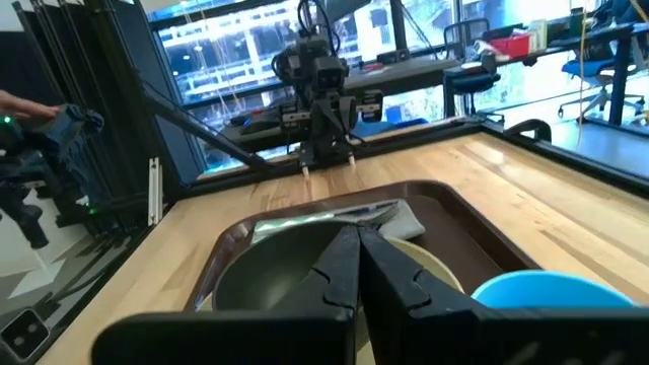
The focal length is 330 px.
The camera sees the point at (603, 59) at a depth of 3058 millimetres.
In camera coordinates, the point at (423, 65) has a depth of 1066 millimetres.
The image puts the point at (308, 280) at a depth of 70 millimetres.
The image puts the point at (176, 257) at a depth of 536 millimetres.
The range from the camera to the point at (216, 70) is 3425 millimetres.
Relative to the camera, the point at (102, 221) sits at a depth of 808 millimetres.
